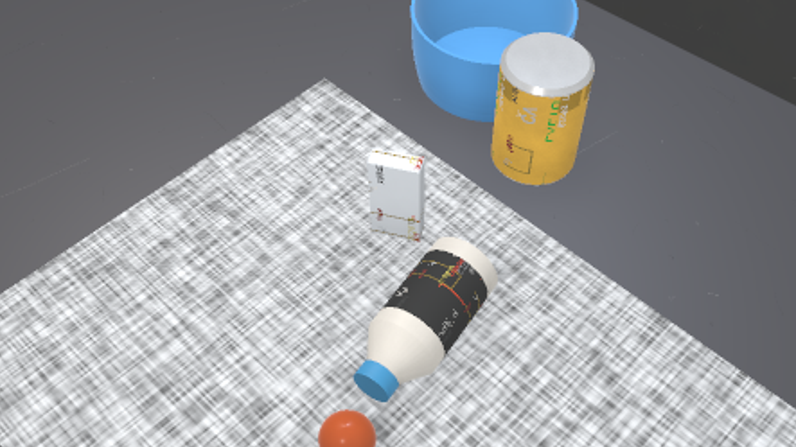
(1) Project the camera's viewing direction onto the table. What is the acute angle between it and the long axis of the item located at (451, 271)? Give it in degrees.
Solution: 35 degrees
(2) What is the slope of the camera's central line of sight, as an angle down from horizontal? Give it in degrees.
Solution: 51 degrees
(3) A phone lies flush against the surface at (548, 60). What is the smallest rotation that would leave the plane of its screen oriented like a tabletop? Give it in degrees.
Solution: 0 degrees
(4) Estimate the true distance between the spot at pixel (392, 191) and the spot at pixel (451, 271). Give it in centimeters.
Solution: 8.8 cm
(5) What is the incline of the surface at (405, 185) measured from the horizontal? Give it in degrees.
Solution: 90 degrees
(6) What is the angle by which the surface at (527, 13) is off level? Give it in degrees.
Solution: 83 degrees
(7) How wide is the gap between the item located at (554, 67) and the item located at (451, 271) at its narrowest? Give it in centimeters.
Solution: 11.6 cm
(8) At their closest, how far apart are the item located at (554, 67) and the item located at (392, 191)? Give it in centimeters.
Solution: 8.9 cm
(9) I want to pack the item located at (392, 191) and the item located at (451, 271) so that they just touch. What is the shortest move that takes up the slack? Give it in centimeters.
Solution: 3.0 cm
